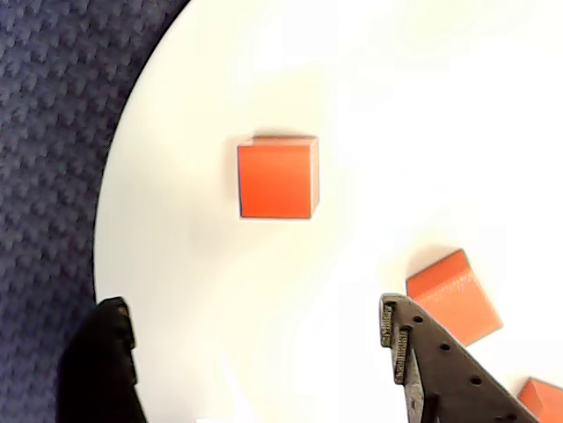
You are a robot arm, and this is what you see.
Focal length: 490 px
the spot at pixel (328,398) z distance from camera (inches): 6.3
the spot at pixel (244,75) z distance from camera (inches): 5.7
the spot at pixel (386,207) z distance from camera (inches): 5.8
